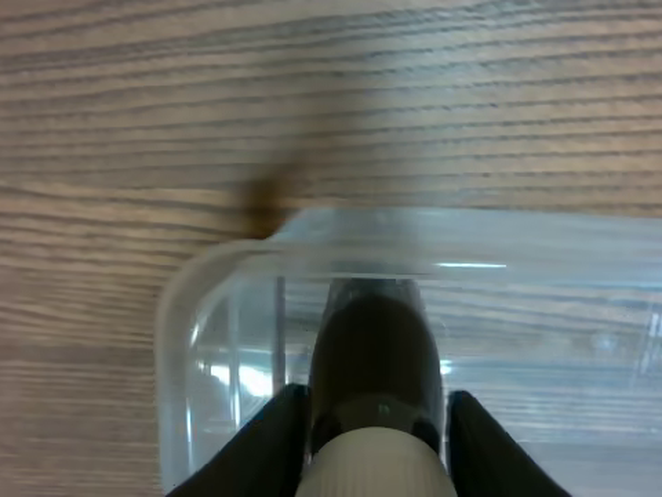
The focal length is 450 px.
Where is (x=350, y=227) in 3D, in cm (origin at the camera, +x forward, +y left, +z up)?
(18.9, -0.9, 0.9)

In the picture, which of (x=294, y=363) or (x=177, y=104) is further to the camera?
(x=294, y=363)

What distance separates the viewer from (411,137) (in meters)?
0.178

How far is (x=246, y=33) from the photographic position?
0.171 m

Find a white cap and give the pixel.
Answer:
[377,467]

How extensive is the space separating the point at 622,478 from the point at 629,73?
199mm

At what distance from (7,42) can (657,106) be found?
0.252m

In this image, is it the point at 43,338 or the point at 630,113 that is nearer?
the point at 630,113

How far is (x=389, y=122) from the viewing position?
0.579 feet

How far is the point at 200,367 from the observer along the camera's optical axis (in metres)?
0.210

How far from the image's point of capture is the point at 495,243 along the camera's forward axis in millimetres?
187

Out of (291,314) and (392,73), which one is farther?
(291,314)

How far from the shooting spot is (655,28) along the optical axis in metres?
0.161

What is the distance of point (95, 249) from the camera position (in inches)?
7.78

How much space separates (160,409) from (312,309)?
0.289 ft

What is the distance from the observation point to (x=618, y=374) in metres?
0.201

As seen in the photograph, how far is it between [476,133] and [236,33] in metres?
0.100

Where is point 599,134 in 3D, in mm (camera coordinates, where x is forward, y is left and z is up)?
(173, -110, 47)
